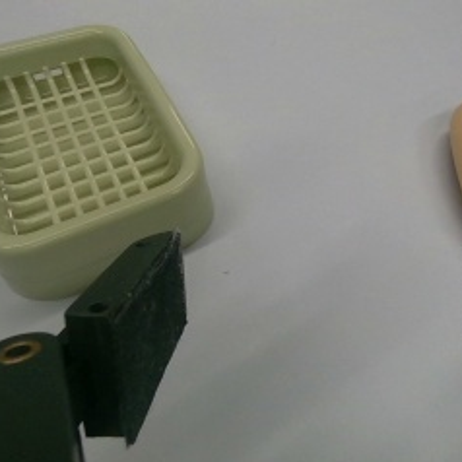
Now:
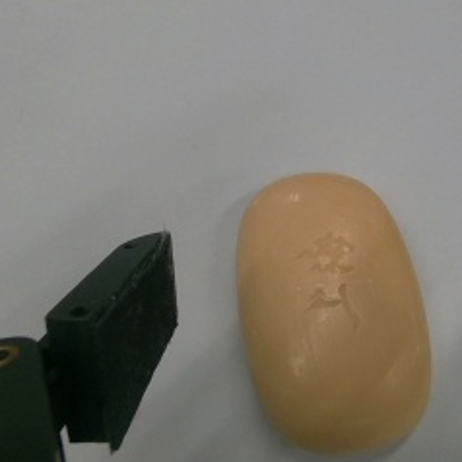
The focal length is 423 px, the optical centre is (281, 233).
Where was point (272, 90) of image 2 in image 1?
[453, 56]
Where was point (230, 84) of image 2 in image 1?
[421, 48]
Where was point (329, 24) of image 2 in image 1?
out of view
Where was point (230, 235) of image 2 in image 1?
[431, 134]
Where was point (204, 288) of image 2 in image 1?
[416, 160]
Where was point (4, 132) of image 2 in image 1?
[263, 50]
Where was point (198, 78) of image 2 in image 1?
[398, 41]
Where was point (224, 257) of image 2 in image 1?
[428, 145]
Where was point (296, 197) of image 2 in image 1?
out of view
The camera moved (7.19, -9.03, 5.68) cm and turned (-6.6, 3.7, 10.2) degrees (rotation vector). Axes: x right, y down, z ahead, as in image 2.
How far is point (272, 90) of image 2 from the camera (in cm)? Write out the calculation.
In image 1: (453, 56)
Lens distortion: small
With the camera's turn undone = (453, 56) rotated by (6.6, -3.7, -10.2) degrees = (392, -27)
Parallax in x = 392 − 272 = 120 px
Pixels from centre = 392 − 281 = 111 px
Depth = (focal length × move right − pixels from centre × move ahead) ÷ parallax = (423 × 7.19 − 111 × 5.68) ÷ 120 = (3041.37 − 630.48) ÷ 120 = 2410.89 ÷ 120 = 20.1 cm
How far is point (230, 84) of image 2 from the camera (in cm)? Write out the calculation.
In image 1: (421, 48)
Lens distortion: small
With the camera's turn undone = (421, 48) rotated by (6.6, -3.7, -10.2) degrees = (358, -30)
Parallax in x = 358 − 230 = 128 px
Pixels from centre = 358 − 281 = 77 px
Depth = (focal length × move right − pixels from centre × move ahead) ÷ parallax = (423 × 7.19 − 77 × 5.68) ÷ 128 = (3041.37 − 437.36) ÷ 128 = 2604.01 ÷ 128 = 20.3 cm
